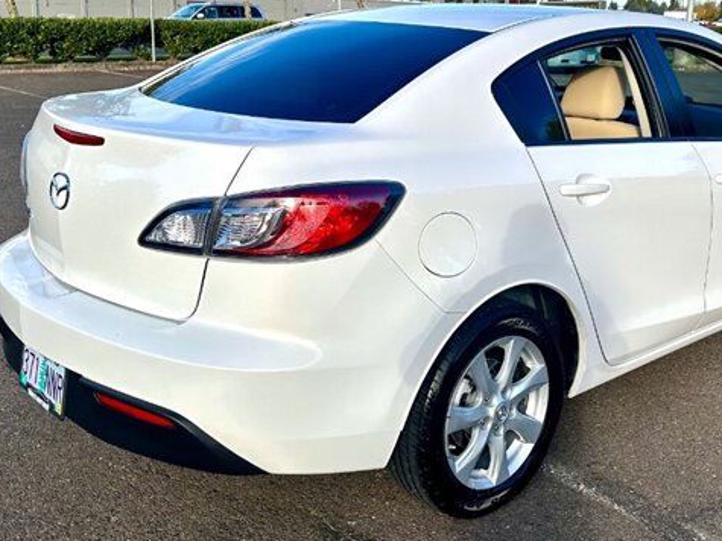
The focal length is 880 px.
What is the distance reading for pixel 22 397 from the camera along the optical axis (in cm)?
370

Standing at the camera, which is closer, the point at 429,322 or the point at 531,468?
the point at 429,322

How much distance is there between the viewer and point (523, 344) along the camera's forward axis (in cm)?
275

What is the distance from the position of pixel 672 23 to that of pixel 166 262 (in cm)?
228

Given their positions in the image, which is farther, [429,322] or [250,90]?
[250,90]

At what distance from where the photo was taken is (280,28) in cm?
373

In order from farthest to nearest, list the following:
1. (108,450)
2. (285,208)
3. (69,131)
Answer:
(108,450), (69,131), (285,208)

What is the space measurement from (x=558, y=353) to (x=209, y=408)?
116 cm

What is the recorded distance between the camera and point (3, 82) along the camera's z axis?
1630cm

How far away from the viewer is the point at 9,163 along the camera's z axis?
854 centimetres

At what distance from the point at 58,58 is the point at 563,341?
1931 cm

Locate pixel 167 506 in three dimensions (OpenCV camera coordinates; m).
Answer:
(-0.61, 0.75, 2.96)

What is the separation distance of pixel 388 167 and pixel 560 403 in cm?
112

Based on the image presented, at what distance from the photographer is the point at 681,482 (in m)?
3.03

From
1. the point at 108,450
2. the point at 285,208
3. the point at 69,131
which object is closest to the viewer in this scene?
the point at 285,208

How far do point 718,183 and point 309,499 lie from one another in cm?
194

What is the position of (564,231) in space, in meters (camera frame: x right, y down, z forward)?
(0.66, -0.12, 2.78)

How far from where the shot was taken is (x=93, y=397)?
2.55 m

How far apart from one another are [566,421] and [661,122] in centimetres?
123

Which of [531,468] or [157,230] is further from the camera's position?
[531,468]

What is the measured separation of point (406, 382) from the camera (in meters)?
2.46

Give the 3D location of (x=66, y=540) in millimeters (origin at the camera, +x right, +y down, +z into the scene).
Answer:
(-872, 799, 2786)

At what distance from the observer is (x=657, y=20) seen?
11.2 ft
